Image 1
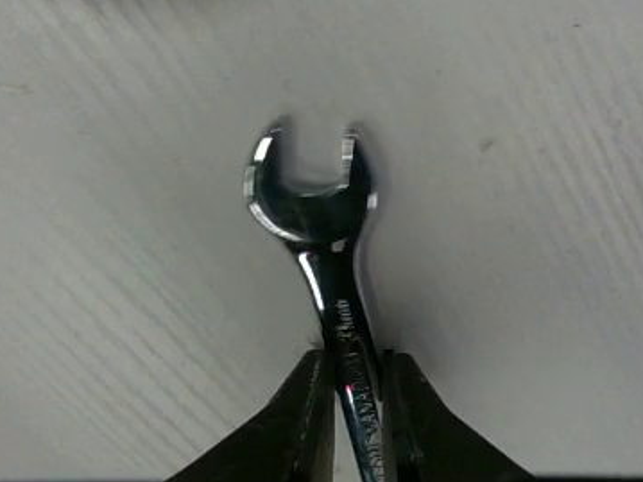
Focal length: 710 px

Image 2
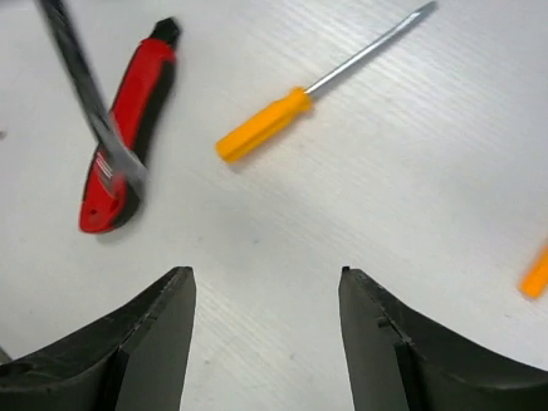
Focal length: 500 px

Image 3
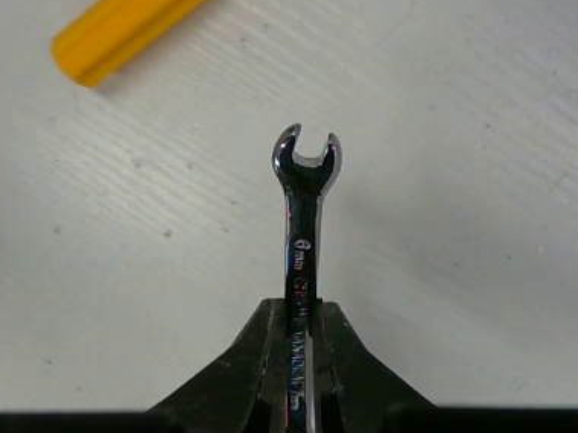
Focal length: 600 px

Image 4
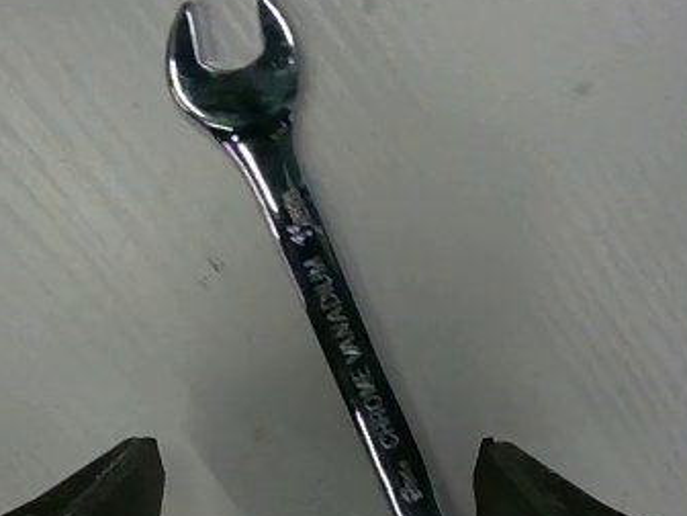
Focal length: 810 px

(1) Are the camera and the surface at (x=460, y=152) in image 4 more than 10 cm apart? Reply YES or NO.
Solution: YES
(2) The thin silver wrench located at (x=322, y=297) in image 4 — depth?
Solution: about 15.1 cm
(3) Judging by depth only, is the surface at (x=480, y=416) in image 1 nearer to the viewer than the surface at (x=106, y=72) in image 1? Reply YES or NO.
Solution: NO
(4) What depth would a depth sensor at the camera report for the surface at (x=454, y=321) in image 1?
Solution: about 14.2 cm
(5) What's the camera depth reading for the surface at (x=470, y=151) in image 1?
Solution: about 12.6 cm
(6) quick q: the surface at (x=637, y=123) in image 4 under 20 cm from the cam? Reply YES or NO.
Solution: YES
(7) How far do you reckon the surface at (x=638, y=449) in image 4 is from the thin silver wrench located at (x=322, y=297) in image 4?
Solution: about 6.9 cm
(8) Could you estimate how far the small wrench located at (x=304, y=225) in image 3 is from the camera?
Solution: about 13.2 cm
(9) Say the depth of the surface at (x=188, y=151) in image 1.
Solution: about 13.0 cm
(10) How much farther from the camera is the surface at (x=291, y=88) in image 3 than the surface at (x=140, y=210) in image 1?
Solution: 4.4 cm
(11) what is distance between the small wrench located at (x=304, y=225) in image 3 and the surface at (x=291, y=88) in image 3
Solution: about 6.2 cm
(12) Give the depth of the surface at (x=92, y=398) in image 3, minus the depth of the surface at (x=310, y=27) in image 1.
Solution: 10.7 cm
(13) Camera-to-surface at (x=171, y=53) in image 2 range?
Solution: about 34.0 cm
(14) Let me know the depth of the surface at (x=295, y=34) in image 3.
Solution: about 17.5 cm
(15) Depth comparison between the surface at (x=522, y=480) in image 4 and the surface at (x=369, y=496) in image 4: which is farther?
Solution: the surface at (x=369, y=496) in image 4
